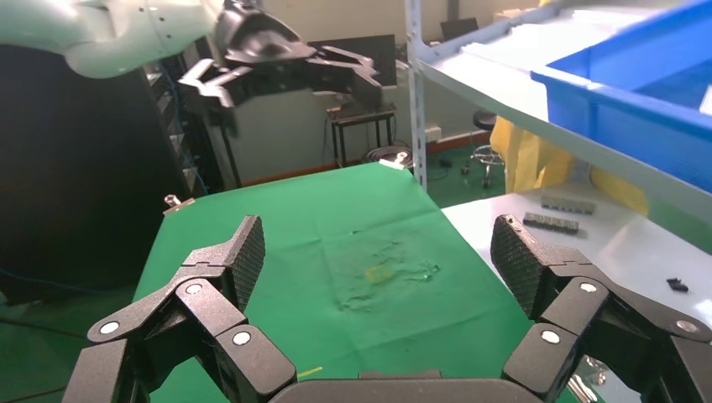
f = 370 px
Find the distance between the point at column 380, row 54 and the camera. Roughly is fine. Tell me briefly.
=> The estimated depth of the point at column 380, row 54 from the camera is 218 centimetres.
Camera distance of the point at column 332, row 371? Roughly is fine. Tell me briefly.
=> The point at column 332, row 371 is at a depth of 47 centimetres.
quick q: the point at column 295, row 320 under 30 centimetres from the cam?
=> No.
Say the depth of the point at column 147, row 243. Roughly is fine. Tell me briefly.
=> The point at column 147, row 243 lies at roughly 182 centimetres from the camera.
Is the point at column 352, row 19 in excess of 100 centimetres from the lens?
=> Yes.
